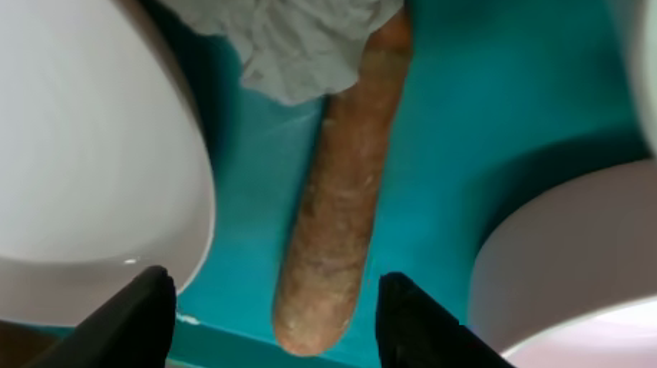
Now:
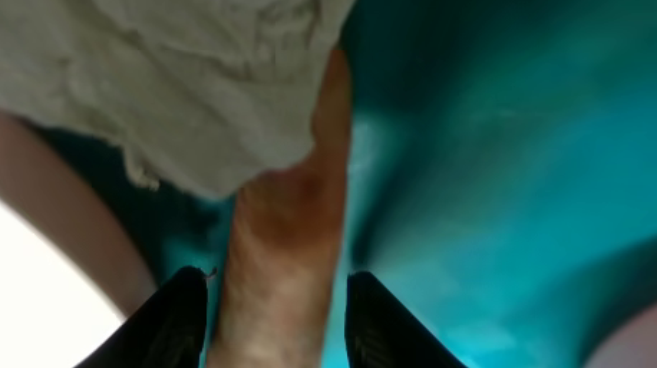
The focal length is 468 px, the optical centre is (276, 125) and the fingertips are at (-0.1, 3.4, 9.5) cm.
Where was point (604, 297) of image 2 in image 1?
[502, 193]
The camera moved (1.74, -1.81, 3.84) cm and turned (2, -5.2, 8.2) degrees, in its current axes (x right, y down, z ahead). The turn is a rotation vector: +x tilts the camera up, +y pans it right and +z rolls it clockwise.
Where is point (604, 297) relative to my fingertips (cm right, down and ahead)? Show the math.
In image 1: (502, 193)
Lens distortion: small
With the camera's turn undone = (502, 193) rotated by (-2, 5.2, -8.2) degrees = (567, 176)
Disparity in y = 176 - 297 = -121 px
Pixels from centre = 176 - 125 = 51 px
Depth = (focal length * move down - pixels from centre * move ahead) / disparity = (468 * (-1.81) - 51 * 3.84) / (-121) = (-847.08 - 195.84) / (-121) = -1042.92 / (-121) = 8.6 cm
Right of the camera = (x - centre x) * depth / focal length = (604 - 276) * 8.6 / 468 = 6.0 cm
Down from the camera = (y - centre y) * depth / focal length = (297 - 125) * 8.6 / 468 = 3.2 cm
Offset = (right, down, depth) - fingertips = (6.0, 3.2, 8.6) - (-0.1, 3.4, 9.5) = (6.1, -0.2, -0.9) cm
Would closing now pinch that exact spot? no
